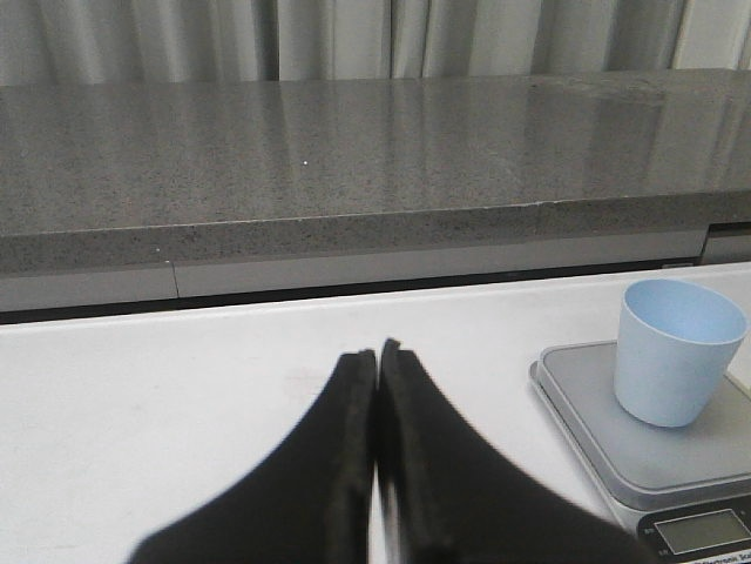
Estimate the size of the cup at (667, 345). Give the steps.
Physical size ≈ 10.0 cm
Edge pixels: (631, 414), (700, 286)
Size in the image = √((700 - 631)² + (414 - 286)²) = 145 px
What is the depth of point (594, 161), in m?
0.703
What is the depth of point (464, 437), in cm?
8.3
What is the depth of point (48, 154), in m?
0.711
